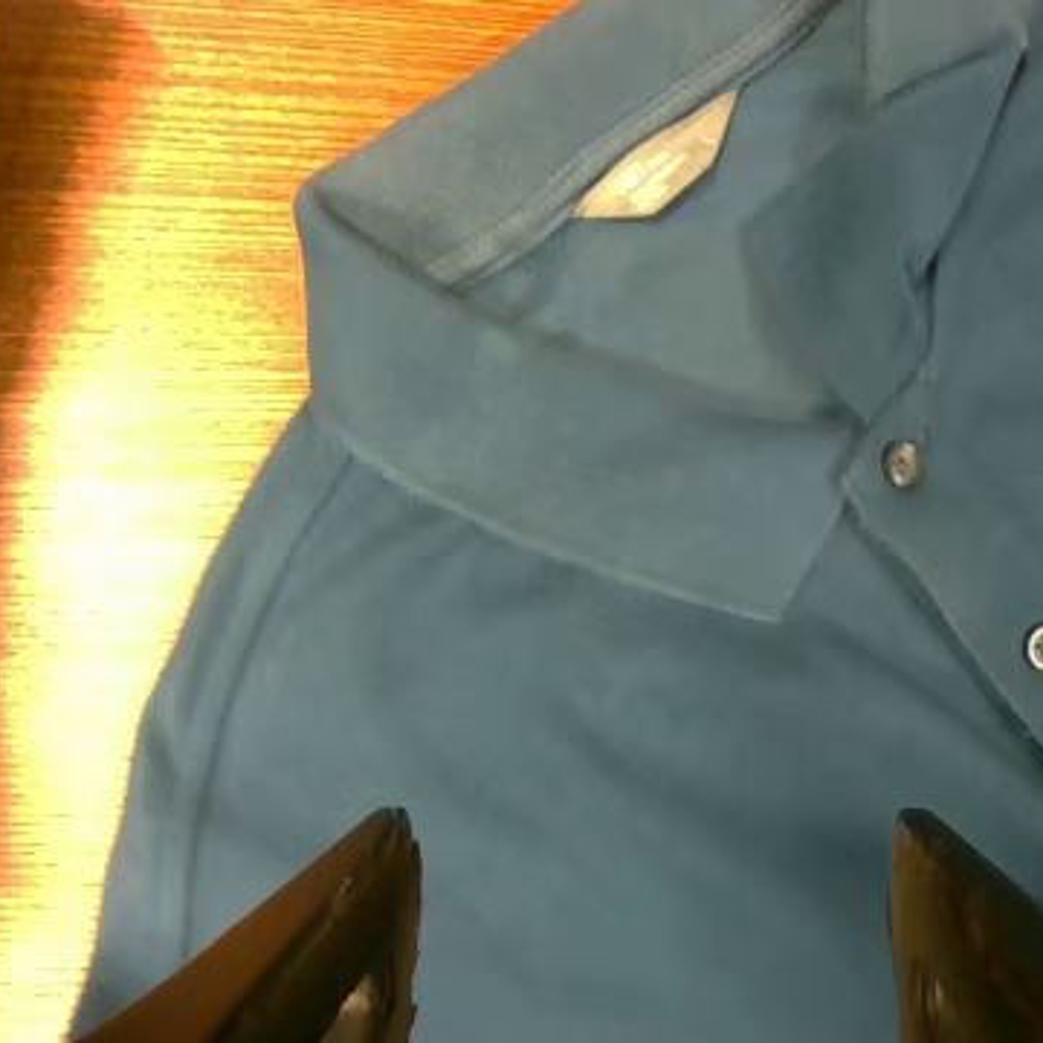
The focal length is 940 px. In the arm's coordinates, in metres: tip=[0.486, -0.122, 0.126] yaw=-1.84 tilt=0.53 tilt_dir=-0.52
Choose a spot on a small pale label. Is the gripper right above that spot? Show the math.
Small pale label: pixel (656, 172)
Going straight down, the gripper lands at: (576, 694)
Gap right in the picture ≈ 0.018 m
Gap up in the picture ≈ 0.129 m
Picture right, in the arm's axes = (cos(yaw), sin(yaw)) = (cos(-1.84), sin(-1.84)) = (-0.266, -0.964)
Picture up, in the arm's axes = (-sin(yaw), cos(yaw)) = (0.964, -0.266)
Move = gap right · picture right + gap up · picture up = 0.018 · (-0.266, -0.964) + 0.129 · (0.964, -0.266) = (0.120, -0.052) m
Goal = tip + move = (0.486, -0.122) + (0.120, -0.052) = (0.606, -0.174) m
Distance to move = √(0.120² + (-0.052)²) = 0.131 m
Lined up (within 0.02 m)? 0.131 ≥ 0.02, so no
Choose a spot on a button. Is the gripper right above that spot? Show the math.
Button: pixel (902, 467)
Going straight down, the gripper lands at: (576, 694)
Gap right in the picture ≈ 0.083 m
Gap up in the picture ≈ 0.057 m
Picture right, in the arm's axes = (cos(yaw), sin(yaw)) = (cos(-1.84), sin(-1.84)) = (-0.266, -0.964)
Picture up, in the arm's axes = (-sin(yaw), cos(yaw)) = (0.964, -0.266)
Move = gap right · picture right + gap up · picture up = 0.083 · (-0.266, -0.964) + 0.057 · (0.964, -0.266) = (0.033, -0.095) m
Goal = tip + move = (0.486, -0.122) + (0.033, -0.095) = (0.519, -0.217) m
Distance to move = √(0.033² + (-0.095)²) = 0.101 m
Lined up (within 0.02 m)? 0.101 ≥ 0.02, so no
